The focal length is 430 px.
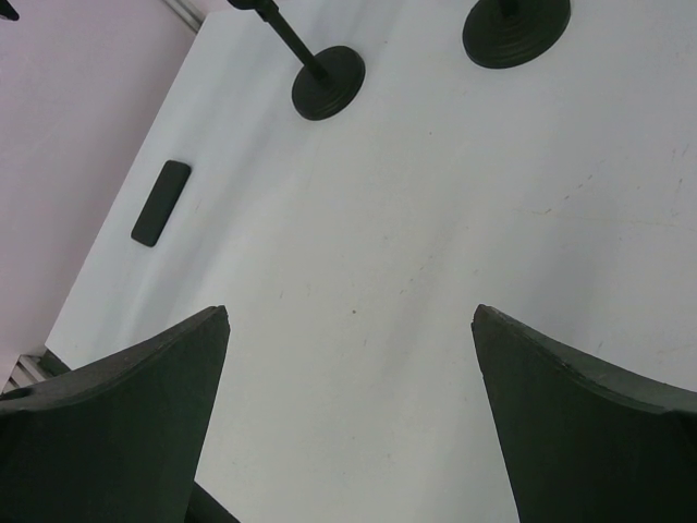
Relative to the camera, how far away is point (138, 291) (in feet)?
2.168

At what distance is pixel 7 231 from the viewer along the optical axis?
0.719 m

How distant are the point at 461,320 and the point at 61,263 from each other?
0.766 m

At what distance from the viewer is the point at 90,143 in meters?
0.784

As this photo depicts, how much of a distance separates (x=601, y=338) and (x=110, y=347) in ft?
2.162

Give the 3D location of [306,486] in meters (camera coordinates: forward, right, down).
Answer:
(0.420, -0.047, 0.220)

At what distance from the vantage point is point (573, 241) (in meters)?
0.368

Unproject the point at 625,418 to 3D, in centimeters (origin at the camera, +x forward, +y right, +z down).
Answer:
(6.5, 4.2, 2.4)

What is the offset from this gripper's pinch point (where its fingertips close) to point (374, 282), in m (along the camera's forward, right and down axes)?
(0.304, 0.023, 0.003)

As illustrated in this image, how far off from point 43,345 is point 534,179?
2.941 ft

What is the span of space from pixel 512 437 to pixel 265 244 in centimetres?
47.3

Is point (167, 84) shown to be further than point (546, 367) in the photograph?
Yes

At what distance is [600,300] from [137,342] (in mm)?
595

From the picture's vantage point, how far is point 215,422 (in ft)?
1.651

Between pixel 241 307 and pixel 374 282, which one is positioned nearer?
pixel 374 282

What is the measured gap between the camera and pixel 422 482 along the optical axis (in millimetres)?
367

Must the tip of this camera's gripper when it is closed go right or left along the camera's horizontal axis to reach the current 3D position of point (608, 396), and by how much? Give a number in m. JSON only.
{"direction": "right", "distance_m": 0.044}

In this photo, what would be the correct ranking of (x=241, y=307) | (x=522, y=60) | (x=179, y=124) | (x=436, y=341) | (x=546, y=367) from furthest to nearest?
(x=179, y=124)
(x=241, y=307)
(x=522, y=60)
(x=436, y=341)
(x=546, y=367)

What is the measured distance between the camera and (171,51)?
855 mm

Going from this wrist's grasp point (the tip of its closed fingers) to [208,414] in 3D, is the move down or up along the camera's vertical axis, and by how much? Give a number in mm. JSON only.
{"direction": "down", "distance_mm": 29}

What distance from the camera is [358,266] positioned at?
1.543 ft

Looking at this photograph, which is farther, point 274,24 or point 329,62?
point 329,62

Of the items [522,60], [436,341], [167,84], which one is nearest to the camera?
[436,341]

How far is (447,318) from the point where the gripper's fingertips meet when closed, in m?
0.270

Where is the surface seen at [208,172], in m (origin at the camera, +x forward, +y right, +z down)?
(0.666, -0.227, -0.144)

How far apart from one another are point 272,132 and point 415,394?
423mm

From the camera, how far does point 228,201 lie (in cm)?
62.0
